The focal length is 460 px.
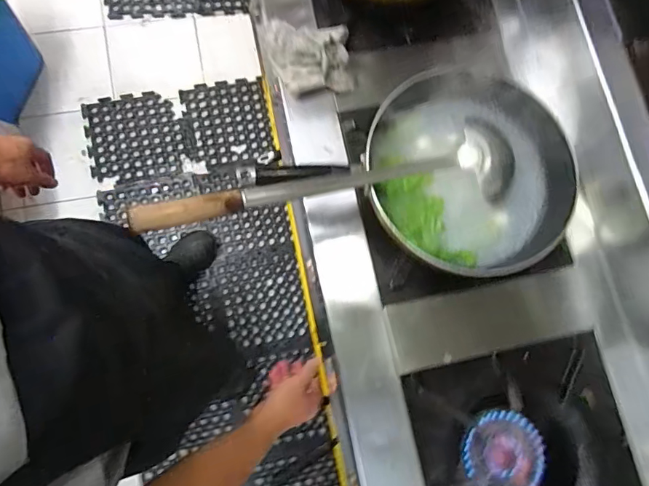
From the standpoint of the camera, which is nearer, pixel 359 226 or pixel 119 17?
pixel 359 226

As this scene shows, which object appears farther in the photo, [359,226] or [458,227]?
[359,226]

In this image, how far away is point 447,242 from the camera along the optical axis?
623 millimetres

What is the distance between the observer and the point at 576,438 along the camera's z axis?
2.109 feet

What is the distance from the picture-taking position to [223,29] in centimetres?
163.7

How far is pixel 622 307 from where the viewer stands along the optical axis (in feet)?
2.46

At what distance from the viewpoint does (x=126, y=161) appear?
1.49 meters

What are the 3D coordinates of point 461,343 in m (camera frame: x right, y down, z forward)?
(0.194, 0.141, 0.645)

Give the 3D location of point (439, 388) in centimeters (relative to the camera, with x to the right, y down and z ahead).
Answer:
(15.8, 20.1, 62.7)

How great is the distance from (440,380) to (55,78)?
1586mm

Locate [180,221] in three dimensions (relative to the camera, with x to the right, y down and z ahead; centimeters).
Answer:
(-15.6, -2.3, 49.1)

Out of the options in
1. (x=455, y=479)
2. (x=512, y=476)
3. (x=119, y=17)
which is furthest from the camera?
(x=119, y=17)

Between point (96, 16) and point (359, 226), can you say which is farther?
point (96, 16)

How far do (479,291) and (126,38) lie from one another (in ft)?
5.04

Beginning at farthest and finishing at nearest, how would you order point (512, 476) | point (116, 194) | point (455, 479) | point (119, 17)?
1. point (119, 17)
2. point (116, 194)
3. point (512, 476)
4. point (455, 479)

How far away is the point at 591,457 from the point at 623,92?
530mm

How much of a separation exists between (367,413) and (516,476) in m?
0.24

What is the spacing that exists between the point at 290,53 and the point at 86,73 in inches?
46.08

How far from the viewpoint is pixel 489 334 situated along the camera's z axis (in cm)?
65.3

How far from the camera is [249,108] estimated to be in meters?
1.57

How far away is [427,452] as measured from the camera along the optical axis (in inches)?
24.05

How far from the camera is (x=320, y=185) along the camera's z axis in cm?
54.4

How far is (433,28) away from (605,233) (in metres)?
0.43
